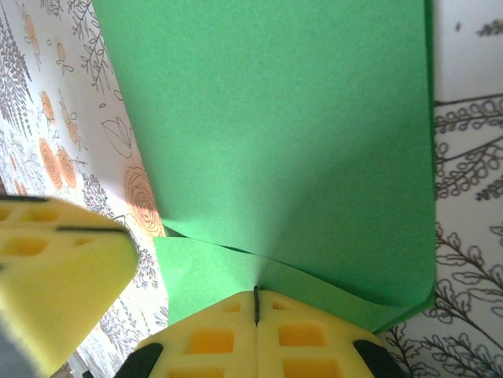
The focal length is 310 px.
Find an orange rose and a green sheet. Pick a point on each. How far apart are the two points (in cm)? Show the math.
Orange rose: at (142, 208), depth: about 13.5 cm
Green sheet: at (278, 113), depth: about 6.7 cm
Offset in the image plane: about 6.0 cm
Depth offset = 13.5 - 6.7 = 6.8 cm
Straight-line distance = sqrt(offset in the image plane^2 + depth offset^2) = sqrt(6.0^2 + 6.8^2) = 9.1 cm
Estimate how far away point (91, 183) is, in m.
0.175
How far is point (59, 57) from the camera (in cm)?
14.9
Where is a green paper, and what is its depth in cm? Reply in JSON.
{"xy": [203, 273], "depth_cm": 11.3}
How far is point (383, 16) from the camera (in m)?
0.047
